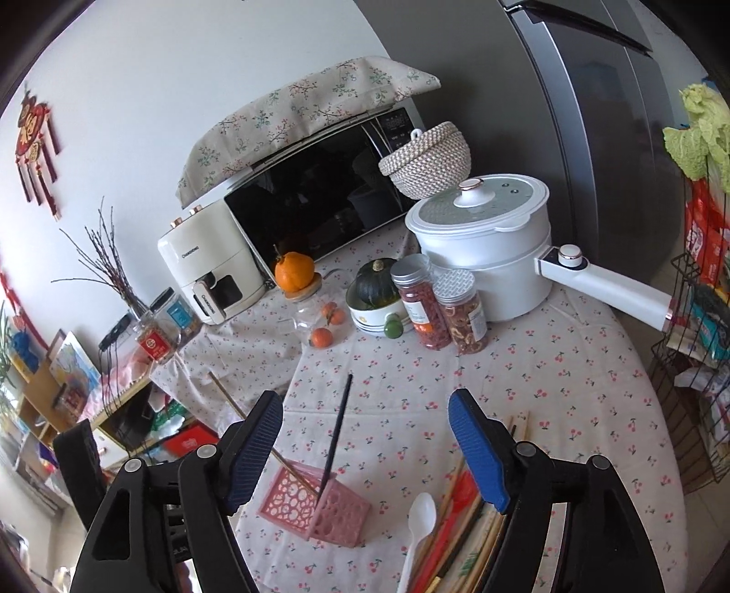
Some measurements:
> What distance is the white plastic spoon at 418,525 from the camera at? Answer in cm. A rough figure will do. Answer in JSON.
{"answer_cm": 24}
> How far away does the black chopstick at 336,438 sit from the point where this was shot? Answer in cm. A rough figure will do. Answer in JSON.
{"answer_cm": 37}
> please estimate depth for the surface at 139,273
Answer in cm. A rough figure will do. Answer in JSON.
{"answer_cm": 75}
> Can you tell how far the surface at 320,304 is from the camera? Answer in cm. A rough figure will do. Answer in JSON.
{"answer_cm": 54}
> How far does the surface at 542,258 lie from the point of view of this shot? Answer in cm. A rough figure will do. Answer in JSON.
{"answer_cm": 32}
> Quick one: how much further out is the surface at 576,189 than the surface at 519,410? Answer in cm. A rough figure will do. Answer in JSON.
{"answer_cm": 9}
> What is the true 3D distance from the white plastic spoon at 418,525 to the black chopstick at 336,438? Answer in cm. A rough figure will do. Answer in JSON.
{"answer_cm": 17}
